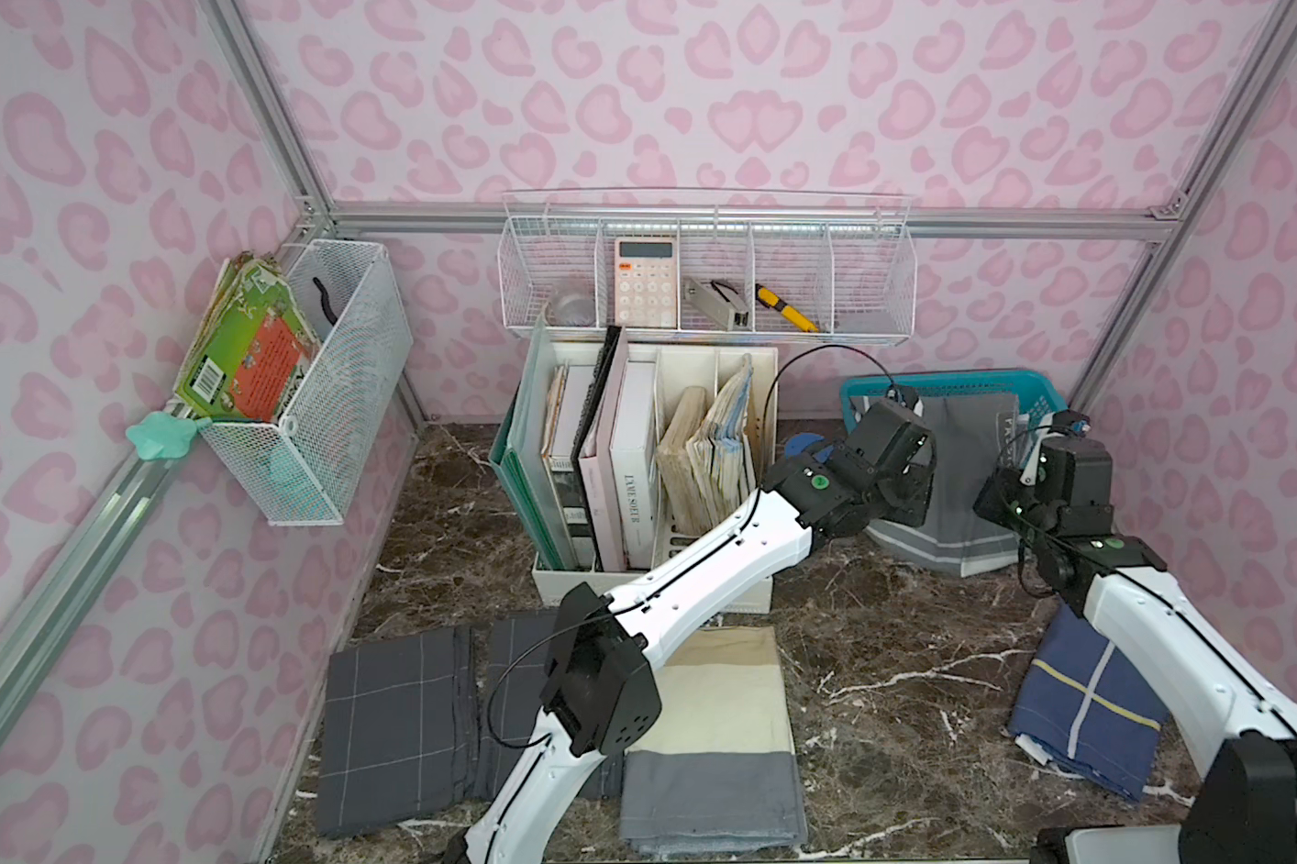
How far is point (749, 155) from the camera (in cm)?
92.7
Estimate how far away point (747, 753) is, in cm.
84.2
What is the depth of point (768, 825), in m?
0.787
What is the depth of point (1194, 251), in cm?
96.6
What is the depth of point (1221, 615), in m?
0.941
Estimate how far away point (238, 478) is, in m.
0.755
